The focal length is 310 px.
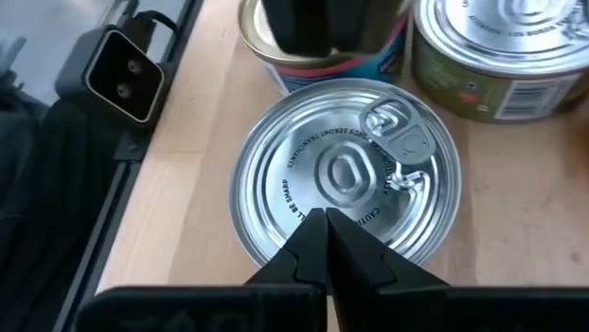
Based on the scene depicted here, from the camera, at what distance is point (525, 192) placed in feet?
0.591

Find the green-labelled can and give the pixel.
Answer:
(502, 54)

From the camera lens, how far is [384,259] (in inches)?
2.65

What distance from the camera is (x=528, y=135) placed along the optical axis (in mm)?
189

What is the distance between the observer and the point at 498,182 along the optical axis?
0.606 feet

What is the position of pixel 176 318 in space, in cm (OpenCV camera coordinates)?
(-1.4, 1.8, 3.5)

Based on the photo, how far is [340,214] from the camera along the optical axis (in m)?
0.098

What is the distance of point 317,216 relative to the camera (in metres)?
0.096

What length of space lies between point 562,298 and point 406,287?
0.083ft

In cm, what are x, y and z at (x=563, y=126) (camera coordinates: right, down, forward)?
(16.5, -2.4, 18.6)

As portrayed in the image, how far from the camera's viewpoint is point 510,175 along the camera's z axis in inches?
7.27

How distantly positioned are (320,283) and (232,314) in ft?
0.090

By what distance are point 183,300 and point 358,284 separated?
4.3cm

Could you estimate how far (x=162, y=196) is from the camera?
0.248 m

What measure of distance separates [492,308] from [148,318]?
0.040 meters
